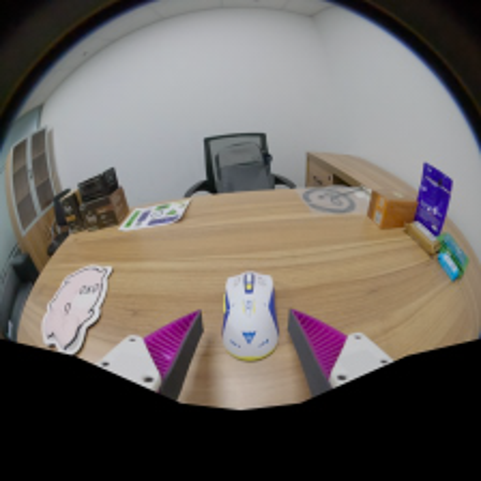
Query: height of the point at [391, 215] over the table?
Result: approx. 3.6 centimeters
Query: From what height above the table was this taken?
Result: approx. 20.9 centimeters
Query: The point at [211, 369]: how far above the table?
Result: approx. 0.0 centimeters
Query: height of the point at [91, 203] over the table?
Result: approx. 9.2 centimeters
